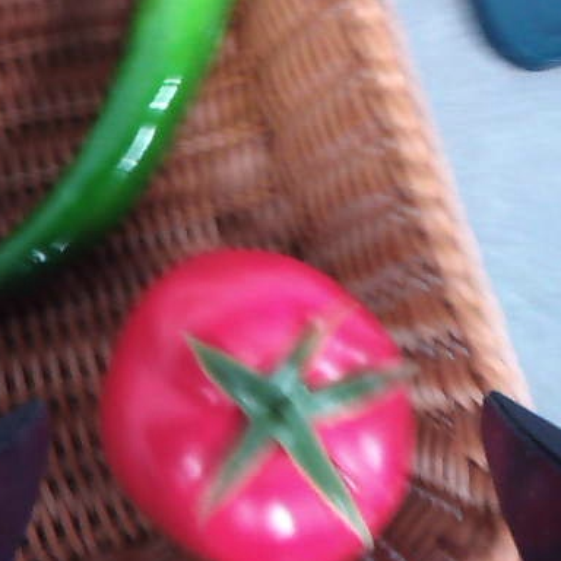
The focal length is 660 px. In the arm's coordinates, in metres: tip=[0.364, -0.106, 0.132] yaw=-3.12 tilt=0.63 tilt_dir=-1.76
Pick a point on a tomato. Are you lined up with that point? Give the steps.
Tomato: pixel (278, 491)
Spot straight below the gripper: (257, 416)
Gap right in the image ≈ 0.006 m
Gap up in the image ≈ -0.016 m
Image right, in the arm's axes = (cos(yaw), sin(yaw)) = (cos(-3.12), sin(-3.12)) = (-1.000, -0.022)
Image up, in the arm's axes = (-sin(yaw), cos(yaw)) = (0.022, -1.000)
Move = gap right × image right + gap up × image up = 0.006 × (-1.000, -0.022) + (-0.016) × (0.022, -1.000) = (-0.006, 0.016) m
Goal = tip + move = (0.364, -0.106) + (-0.006, 0.016) = (0.358, -0.090) m
Distance to move = √((-0.006)² + 0.016²) = 0.017 m
Lined up (within 0.02 m)? 0.017 < 0.02, so yes
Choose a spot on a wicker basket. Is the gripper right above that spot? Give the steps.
Wicker basket: pixel (307, 158)
Spot straight below the gripper: (257, 416)
Gap right in the image ≈ 0.023 m
Gap up in the image ≈ 0.084 m
Image right, in the arm's axes = (cos(yaw), sin(yaw)) = (cos(-3.12), sin(-3.12)) = (-1.000, -0.022)
Image up, in the arm's axes = (-sin(yaw), cos(yaw)) = (0.022, -1.000)
Move = gap right × image right + gap up × image up = 0.023 × (-1.000, -0.022) + 0.084 × (0.022, -1.000) = (-0.021, -0.085) m
Goal = tip + move = (0.364, -0.106) + (-0.021, -0.085) = (0.343, -0.191) m
Distance to move = √((-0.021)² + (-0.085)²) = 0.088 m
Lined up (within 0.02 m)? 0.088 ≥ 0.02, so no
